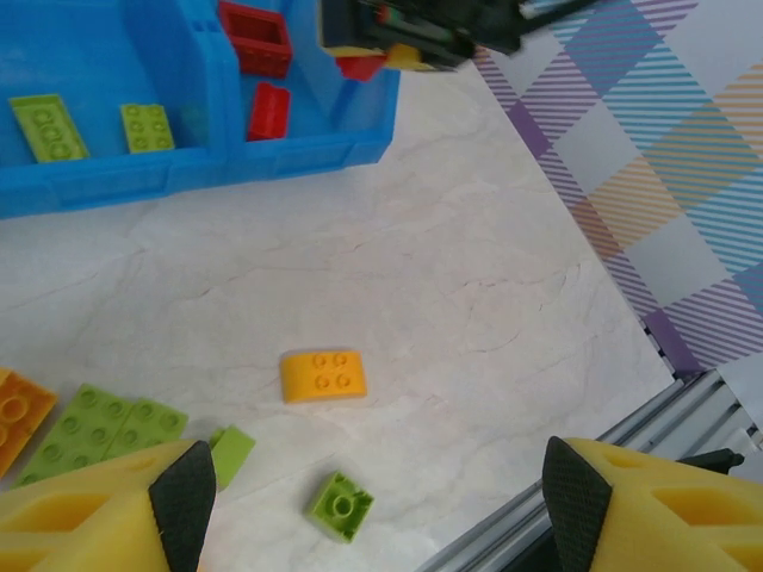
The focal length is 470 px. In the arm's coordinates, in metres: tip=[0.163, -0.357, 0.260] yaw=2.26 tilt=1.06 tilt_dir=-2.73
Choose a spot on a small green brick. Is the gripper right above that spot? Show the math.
Small green brick: pixel (340, 505)
Spot straight below the gripper: (203, 531)
Gap right in the picture ≈ 0.079 m
Gap up in the picture ≈ 0.016 m
Picture right, in the arm's axes = (cos(yaw), sin(yaw)) = (cos(2.26), sin(2.26)) = (-0.636, 0.772)
Picture up, in the arm's axes = (-sin(yaw), cos(yaw)) = (-0.772, -0.636)
Move = gap right × picture right + gap up × picture up = 0.079 × (-0.636, 0.772) + 0.016 × (-0.772, -0.636) = (-0.063, 0.051) m
Goal = tip + move = (0.163, -0.357) + (-0.063, 0.051) = (0.100, -0.306) m
Length of the move = √((-0.063)² + 0.051²) = 0.081 m
Lined up (within 0.02 m)? 0.081 ≥ 0.02, so no
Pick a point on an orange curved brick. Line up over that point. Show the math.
Orange curved brick: pixel (323, 375)
Spot straight below the gripper: (203, 531)
Gap right in the picture ≈ 0.061 m
Gap up in the picture ≈ 0.099 m
Picture right, in the arm's axes = (cos(yaw), sin(yaw)) = (cos(2.26), sin(2.26)) = (-0.636, 0.772)
Picture up, in the arm's axes = (-sin(yaw), cos(yaw)) = (-0.772, -0.636)
Move = gap right × picture right + gap up × picture up = 0.061 × (-0.636, 0.772) + 0.099 × (-0.772, -0.636) = (-0.115, -0.016) m
Goal = tip + move = (0.163, -0.357) + (-0.115, -0.016) = (0.048, -0.373) m
Length of the move = √((-0.115)² + (-0.016)²) = 0.116 m
Lined up before moving (within 0.02 m)? 0.116 ≥ 0.02, so no
